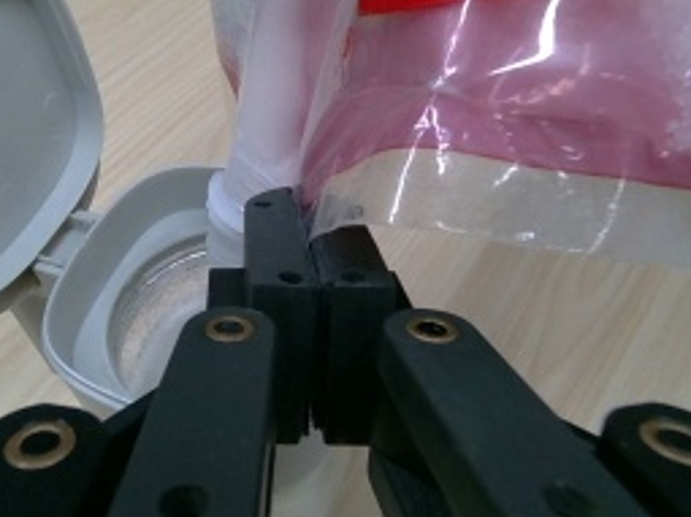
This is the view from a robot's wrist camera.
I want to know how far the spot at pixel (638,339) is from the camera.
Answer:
Depth: 10.0 inches.
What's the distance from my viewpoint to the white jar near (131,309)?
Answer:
The camera is 6.4 inches from the white jar near (131,309).
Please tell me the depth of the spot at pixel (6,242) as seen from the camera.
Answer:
Approximately 5.4 inches.
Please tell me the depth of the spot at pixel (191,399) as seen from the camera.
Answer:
The spot at pixel (191,399) sits about 2.5 inches away.
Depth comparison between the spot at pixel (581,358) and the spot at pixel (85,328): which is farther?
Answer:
The spot at pixel (581,358) sits farther back.
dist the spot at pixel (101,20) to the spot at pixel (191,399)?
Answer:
Somewhere around 16.7 inches.
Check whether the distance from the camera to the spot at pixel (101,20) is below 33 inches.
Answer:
Yes
